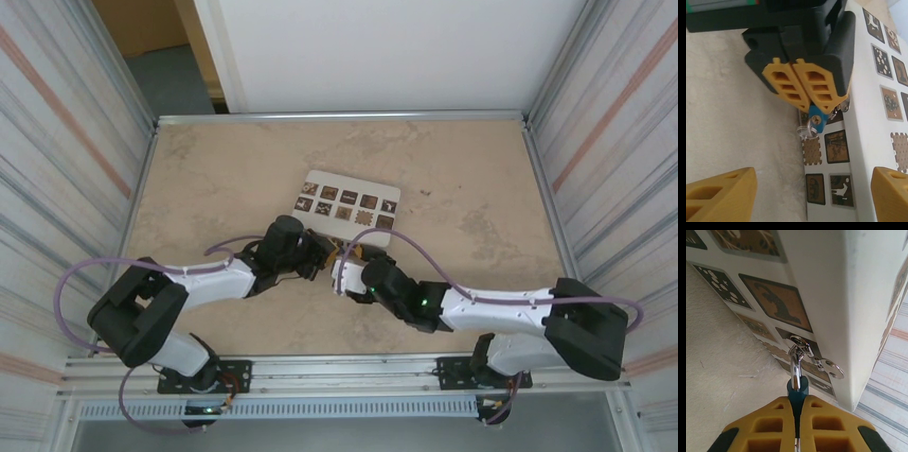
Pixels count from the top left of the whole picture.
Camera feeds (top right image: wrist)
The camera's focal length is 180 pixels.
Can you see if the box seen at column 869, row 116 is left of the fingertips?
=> No.
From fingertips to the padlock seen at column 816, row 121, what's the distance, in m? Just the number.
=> 0.053
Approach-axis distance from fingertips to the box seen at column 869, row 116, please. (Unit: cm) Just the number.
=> 8.1
